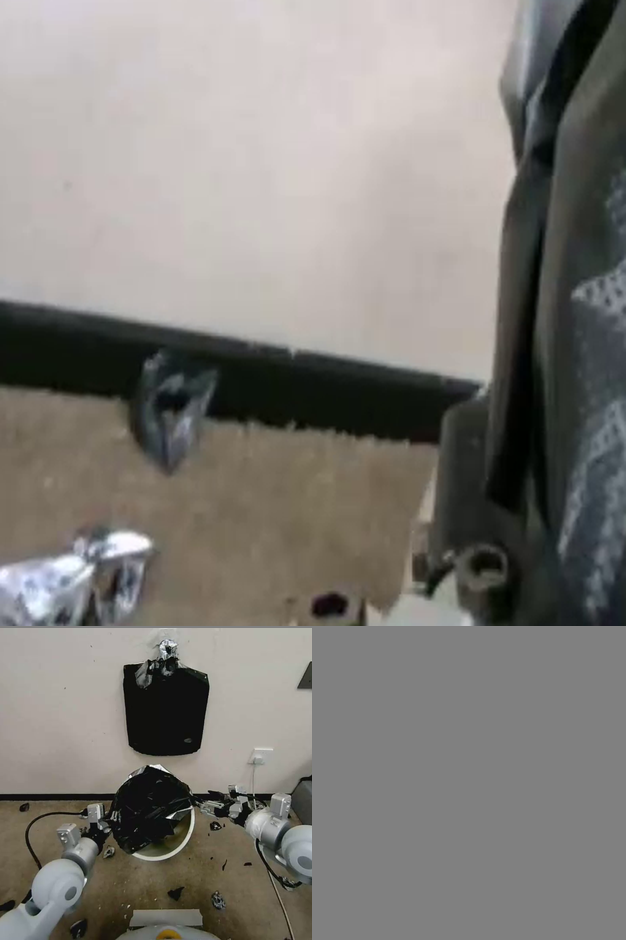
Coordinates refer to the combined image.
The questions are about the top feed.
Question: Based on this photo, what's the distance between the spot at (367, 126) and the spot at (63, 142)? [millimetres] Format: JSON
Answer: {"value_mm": 167}

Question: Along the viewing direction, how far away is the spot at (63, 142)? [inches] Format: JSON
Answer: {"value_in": 18.8}

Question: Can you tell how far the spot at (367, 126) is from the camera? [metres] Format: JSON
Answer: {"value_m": 0.465}

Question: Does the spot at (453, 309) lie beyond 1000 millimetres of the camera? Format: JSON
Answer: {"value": false}

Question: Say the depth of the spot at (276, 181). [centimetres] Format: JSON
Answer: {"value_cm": 48.9}

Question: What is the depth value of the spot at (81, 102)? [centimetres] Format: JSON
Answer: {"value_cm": 46.2}

